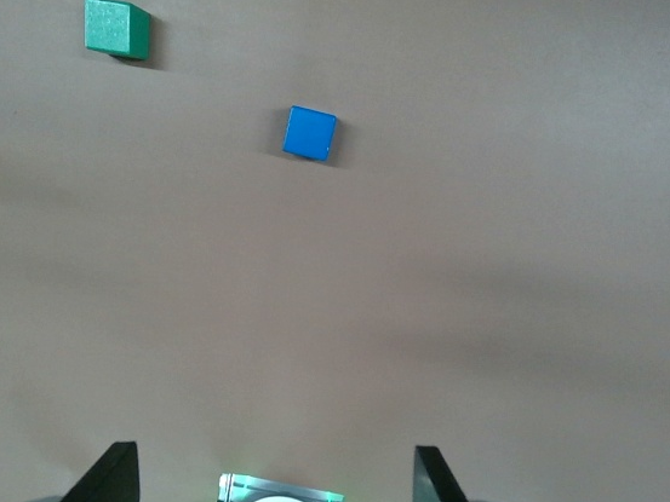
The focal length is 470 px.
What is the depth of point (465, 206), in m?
0.58
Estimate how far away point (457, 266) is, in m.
0.60
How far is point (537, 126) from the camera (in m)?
0.54
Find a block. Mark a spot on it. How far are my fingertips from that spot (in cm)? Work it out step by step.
Where the fingertips would meet: at (281, 455), depth ~ 16.4 cm
Block: at (116, 23), depth ~ 48.5 cm
Forward = object depth - fingertip depth = 48.5 - 16.4 = 32.1 cm
Right of the fingertips ~ -19.3 cm
Down from the fingertips ~ -33.3 cm
Straight-line distance = sqrt(forward**2 + right**2 + down**2) = sqrt(32.1**2 + (-19.3)**2 + (-33.3)**2) = 50.1 cm
